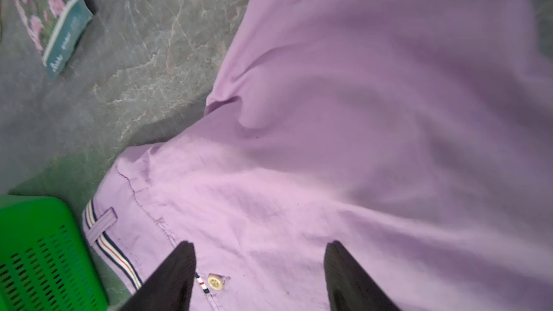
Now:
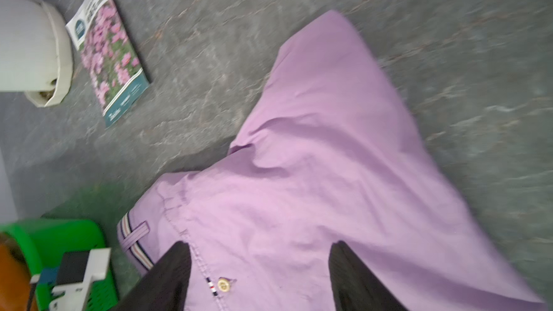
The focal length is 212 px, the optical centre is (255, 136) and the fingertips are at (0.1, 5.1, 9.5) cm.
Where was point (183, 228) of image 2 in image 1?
[158, 215]
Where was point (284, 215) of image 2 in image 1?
[290, 198]
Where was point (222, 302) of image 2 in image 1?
[215, 301]
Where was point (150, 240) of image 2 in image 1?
[120, 230]
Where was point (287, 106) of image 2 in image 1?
[287, 28]
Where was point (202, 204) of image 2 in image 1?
[173, 187]
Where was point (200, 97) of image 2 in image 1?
[164, 28]
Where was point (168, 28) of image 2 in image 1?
out of view
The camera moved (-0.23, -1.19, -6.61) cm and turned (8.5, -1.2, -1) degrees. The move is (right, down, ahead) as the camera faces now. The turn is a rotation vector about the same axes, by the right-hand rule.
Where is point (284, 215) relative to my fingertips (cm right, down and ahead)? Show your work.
In image 1: (290, 198)
Lens distortion: small, but non-square pixels can throw off triangulation
Depth ≈ 18.5 cm
Right of the camera ≈ 2.5 cm
Down from the camera ≈ 6.4 cm
From the fingertips = (right, down, depth) - fingertips = (2.5, 6.4, 18.5) - (0.1, 5.1, 9.5) = (2.4, 1.3, 9.0) cm
Would the fingertips close on that exact spot? no
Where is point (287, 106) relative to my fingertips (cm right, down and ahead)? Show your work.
In image 1: (287, 28)
Lens distortion: small
Corrected for the turn = (287, 28) rotated by (-8.5, 1.2, 1) degrees = (291, 65)
Disparity in y = 65 - 106 = -41 px
Pixels from centre = 65 - 136 = -71 px
Depth = (focal length · move down - pixels from centre · move ahead) / disparity = (212 · (-1.19) - (-71) · (-6.61)) / (-41) = (-252.28 - 469.31) / (-41) = -721.59 / (-41) = 17.6 cm
Right of the camera ≈ 2.6 cm
Down from the camera ≈ -2.3 cm
From the fingertips = (right, down, depth) - fingertips = (2.6, -2.3, 17.6) - (0.1, 5.1, 9.5) = (2.5, -7.4, 8.1) cm
Would the fingertips close on that exact spot? no
